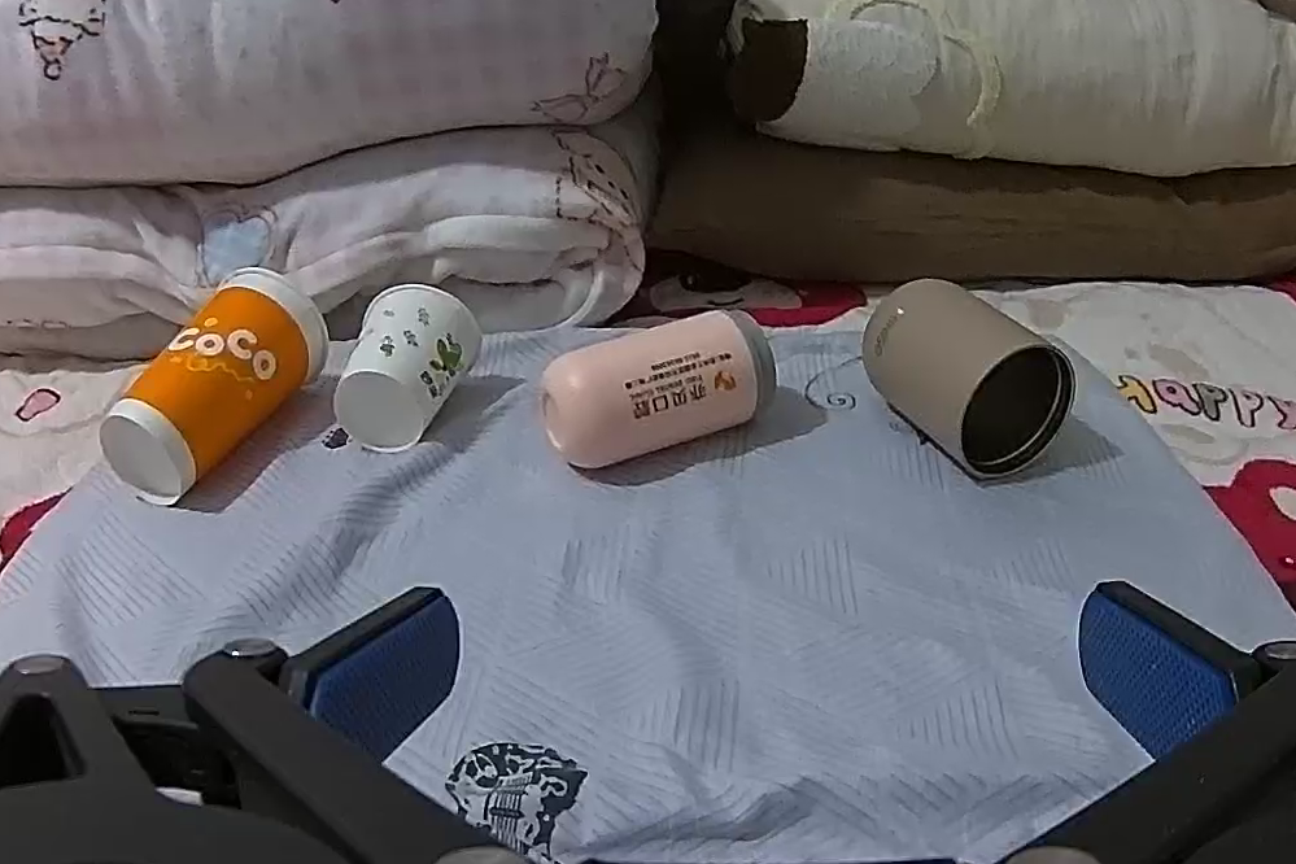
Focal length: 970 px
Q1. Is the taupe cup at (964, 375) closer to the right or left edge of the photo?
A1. Right

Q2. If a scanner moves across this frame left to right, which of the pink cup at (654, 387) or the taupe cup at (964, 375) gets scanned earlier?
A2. The pink cup

